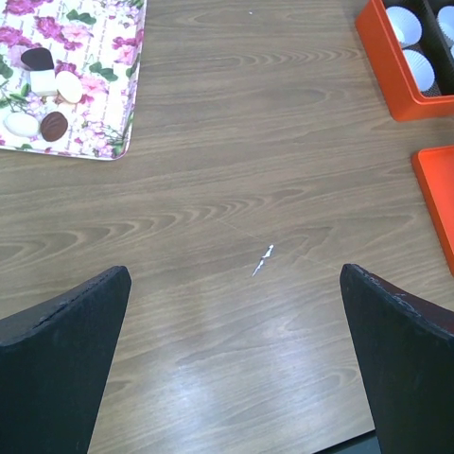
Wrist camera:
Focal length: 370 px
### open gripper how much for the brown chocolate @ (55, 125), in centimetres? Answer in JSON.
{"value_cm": 3.3}

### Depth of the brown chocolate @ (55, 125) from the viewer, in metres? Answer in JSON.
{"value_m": 0.430}

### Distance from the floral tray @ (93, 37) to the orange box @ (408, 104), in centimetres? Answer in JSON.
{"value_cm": 44.6}

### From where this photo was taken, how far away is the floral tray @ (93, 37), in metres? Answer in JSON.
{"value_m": 0.478}

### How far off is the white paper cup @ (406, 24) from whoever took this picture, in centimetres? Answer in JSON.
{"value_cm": 58.4}

